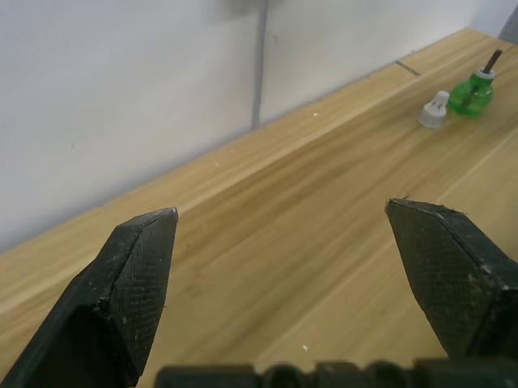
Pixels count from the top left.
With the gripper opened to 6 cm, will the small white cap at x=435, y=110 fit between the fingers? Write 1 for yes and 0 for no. 1
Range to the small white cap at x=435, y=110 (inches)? 15.2 in
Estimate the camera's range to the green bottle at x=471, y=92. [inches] 15.6 in
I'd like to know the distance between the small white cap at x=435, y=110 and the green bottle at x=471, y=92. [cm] 6.0 cm
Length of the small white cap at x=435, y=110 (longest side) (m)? 0.046 m
